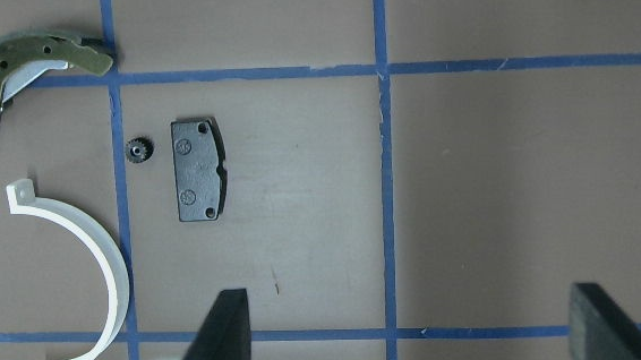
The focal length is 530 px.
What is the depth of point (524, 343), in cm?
47.4
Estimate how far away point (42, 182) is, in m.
0.477
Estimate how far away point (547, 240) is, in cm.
46.4
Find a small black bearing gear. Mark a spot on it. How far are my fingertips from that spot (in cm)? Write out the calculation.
Where the fingertips would meet: at (405, 297), depth ≈ 16.0 cm
Small black bearing gear: at (138, 150), depth ≈ 46.5 cm
Ahead = object depth − fingertip depth = 46.5 − 16.0 = 30.5 cm
Right of the fingertips ≈ -21.2 cm
Down from the fingertips ≈ -2.2 cm
Straight-line distance = √(ahead² + right² + down²) = √(30.5² + (-21.2)² + (-2.2)²) = 37.2 cm
